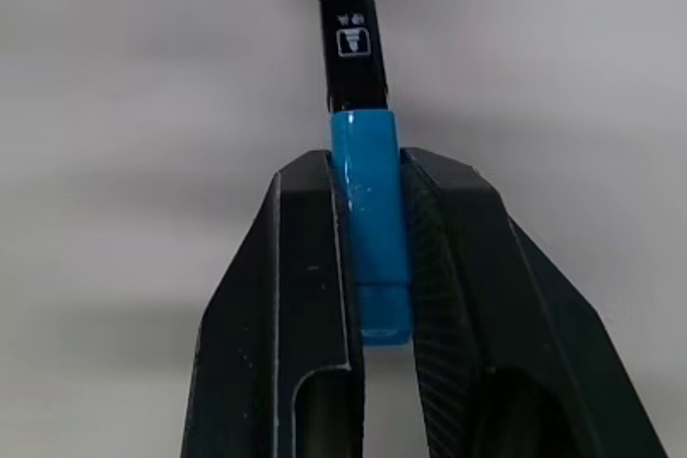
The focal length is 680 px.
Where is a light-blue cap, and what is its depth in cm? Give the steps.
Position in the image: (368, 223)
Edge pixels: (361, 110), (385, 346)
Span in pixels = sqrt((385 - 361)^2 + (346 - 110)^2) = 237 px
True span ≈ 3.3 cm
Depth = focal length * true span / span in pixels = 680 * 3.3 / 237 = 9.5 cm
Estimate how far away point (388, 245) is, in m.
0.088
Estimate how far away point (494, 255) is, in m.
0.068
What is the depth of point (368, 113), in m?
0.097
